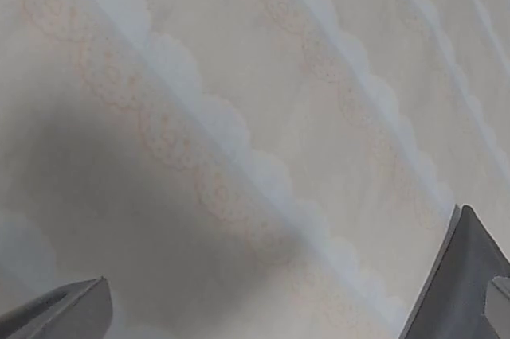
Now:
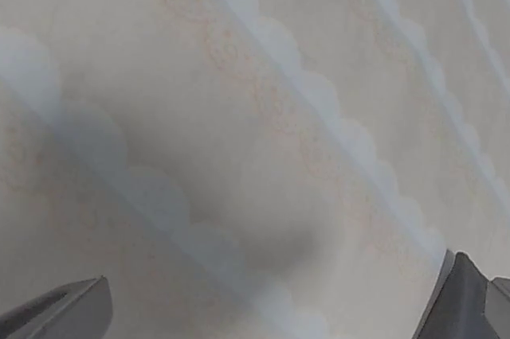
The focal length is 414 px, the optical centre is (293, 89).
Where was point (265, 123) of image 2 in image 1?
[310, 71]
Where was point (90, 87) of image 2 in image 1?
[173, 25]
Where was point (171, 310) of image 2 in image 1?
[233, 226]
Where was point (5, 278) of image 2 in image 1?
[95, 184]
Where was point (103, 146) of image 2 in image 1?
[183, 76]
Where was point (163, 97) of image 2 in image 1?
[231, 40]
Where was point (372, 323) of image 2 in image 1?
[394, 262]
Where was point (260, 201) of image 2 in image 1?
[306, 138]
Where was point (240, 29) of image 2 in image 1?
out of view
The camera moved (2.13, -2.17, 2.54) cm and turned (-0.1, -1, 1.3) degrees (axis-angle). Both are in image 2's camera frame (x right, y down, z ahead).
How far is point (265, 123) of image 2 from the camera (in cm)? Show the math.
Same point in image 1: (310, 71)
Lens distortion: small
With the camera's turn undone = (310, 71) rotated by (0.1, 1, -1.3) degrees = (317, 70)
Shift in y = 70 − 123 = -53 px
Pixels from centre = 70 − 89 = -19 px
Depth = (focal length × move down − pixels from centre × move ahead) ÷ shift = (414 × (-2.17) − (-19) × 2.54) ÷ (-53) = (-898.38 − (-48.26)) ÷ (-53) = -850.12 ÷ (-53) = 16.0 cm
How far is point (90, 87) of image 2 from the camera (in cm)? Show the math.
Same point in image 1: (173, 25)
Lens distortion: too large to triangulate
Depth ≈ 11.9 cm
